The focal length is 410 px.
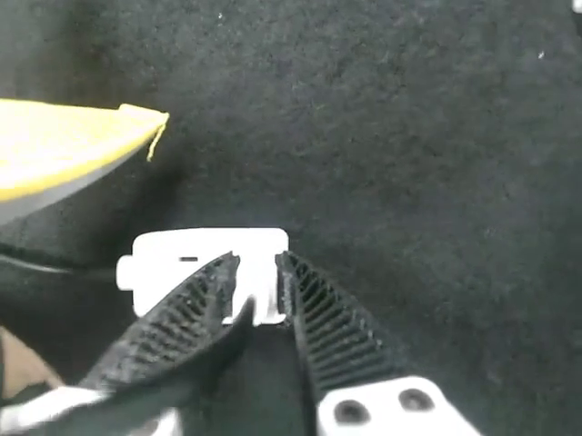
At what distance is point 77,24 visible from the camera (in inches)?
5.72

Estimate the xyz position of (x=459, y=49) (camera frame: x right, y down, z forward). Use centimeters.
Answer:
(5.6, -5.2, 13.3)

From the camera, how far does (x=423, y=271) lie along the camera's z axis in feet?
0.46

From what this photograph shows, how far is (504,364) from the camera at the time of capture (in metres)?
0.14

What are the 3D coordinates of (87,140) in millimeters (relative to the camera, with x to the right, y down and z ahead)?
(-48, -17, 101)

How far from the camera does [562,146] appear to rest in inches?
5.22

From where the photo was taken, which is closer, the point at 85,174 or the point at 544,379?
the point at 85,174

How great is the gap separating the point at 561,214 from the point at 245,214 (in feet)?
0.34

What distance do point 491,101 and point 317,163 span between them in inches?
2.32

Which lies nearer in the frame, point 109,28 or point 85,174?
point 85,174

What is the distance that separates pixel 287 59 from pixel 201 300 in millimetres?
84

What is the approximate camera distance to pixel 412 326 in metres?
0.14

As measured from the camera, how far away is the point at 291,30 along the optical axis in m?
0.14

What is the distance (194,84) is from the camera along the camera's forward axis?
0.14 meters

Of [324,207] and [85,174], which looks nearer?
[85,174]

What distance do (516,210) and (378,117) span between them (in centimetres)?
5.4

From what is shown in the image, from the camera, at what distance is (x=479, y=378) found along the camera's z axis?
0.14m

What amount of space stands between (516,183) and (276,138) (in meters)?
0.08

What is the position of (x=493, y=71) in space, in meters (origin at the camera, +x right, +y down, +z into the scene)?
(0.066, -0.045, 0.133)

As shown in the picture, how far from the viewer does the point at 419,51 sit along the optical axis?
0.441 ft

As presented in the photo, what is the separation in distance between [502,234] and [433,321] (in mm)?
37
